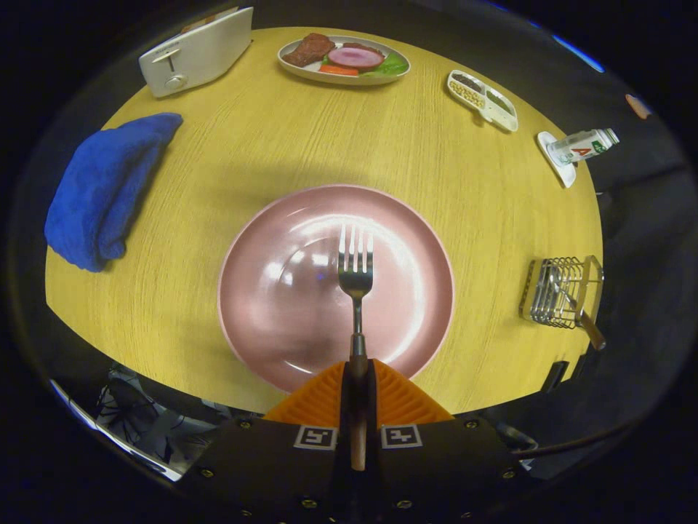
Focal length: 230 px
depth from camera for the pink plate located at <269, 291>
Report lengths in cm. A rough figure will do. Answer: about 19 cm
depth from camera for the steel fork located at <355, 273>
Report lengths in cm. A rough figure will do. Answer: about 15 cm
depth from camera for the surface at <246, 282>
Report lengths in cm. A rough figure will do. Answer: about 18 cm
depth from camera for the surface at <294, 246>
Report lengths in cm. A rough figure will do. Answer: about 20 cm
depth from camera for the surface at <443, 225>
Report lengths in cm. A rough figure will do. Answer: about 24 cm
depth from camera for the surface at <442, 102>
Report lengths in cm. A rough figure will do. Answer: about 27 cm
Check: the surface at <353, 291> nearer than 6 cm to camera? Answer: no
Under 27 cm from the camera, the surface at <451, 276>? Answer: yes
